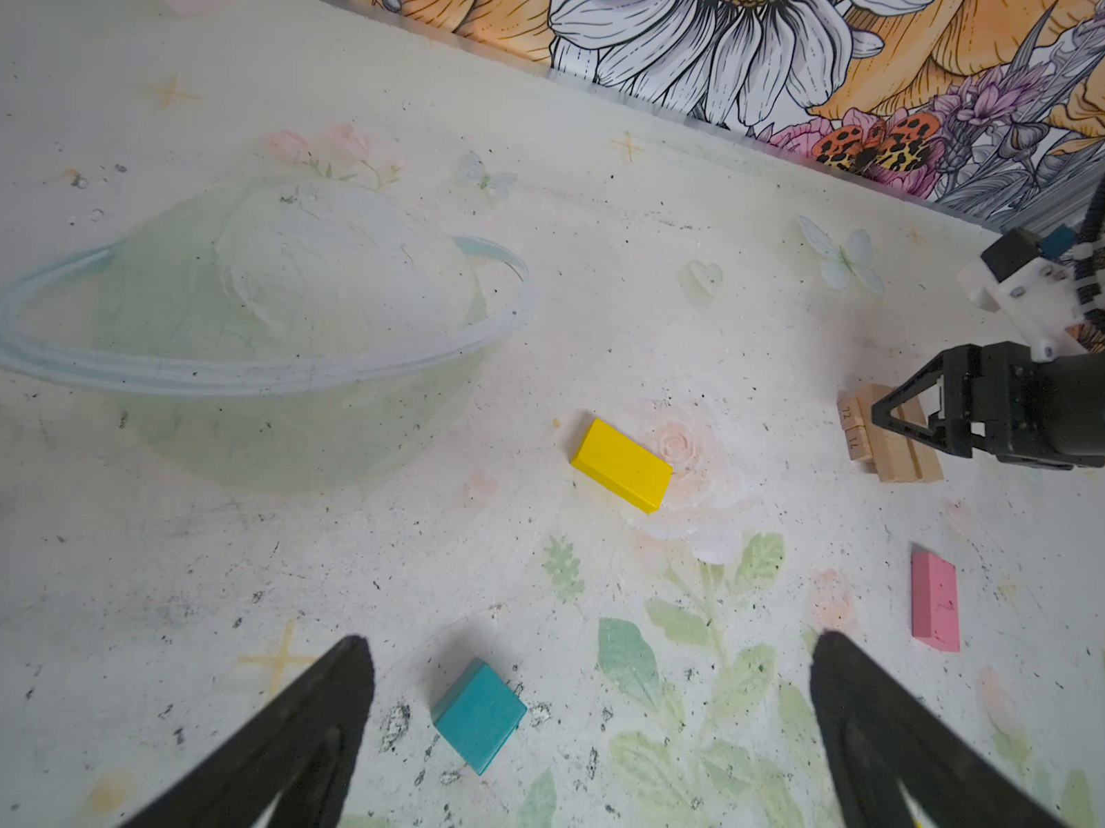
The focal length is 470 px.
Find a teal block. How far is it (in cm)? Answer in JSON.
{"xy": [481, 711], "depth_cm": 20.8}
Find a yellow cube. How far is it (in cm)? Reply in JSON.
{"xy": [614, 458], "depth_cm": 29.3}
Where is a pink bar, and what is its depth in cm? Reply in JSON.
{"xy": [936, 628], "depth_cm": 33.8}
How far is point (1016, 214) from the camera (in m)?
0.671
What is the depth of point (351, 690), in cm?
8.6
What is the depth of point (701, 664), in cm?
28.2
